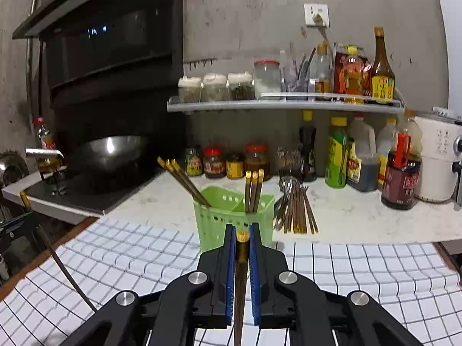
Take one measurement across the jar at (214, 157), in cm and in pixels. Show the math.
Physical span ≈ 11.6 cm
Opposite edges: (214, 147), (214, 178)
Apparent span = 178 − 147 = 31 px
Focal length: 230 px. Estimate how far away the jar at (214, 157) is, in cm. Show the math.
Depth = focal length × physical span / apparent span = 230 × 11.6 / 31 = 86.1 cm
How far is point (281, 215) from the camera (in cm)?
59.9
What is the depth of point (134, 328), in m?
0.053
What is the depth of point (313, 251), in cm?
45.5
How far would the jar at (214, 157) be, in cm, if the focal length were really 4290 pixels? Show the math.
Depth = focal length × physical span / apparent span = 4290 × 11.6 / 31 = 1605.3 cm
